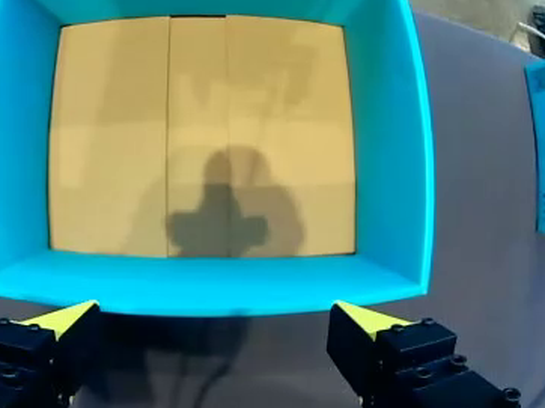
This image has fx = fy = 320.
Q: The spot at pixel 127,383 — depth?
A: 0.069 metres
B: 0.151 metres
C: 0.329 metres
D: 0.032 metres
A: C: 0.329 metres
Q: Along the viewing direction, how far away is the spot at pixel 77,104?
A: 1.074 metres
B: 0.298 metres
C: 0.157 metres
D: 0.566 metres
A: B: 0.298 metres
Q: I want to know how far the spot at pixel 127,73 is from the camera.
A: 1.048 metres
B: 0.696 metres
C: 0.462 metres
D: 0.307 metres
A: D: 0.307 metres
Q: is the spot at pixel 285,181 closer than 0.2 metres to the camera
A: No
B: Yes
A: A: No
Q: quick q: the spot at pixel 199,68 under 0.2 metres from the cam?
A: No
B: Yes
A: A: No
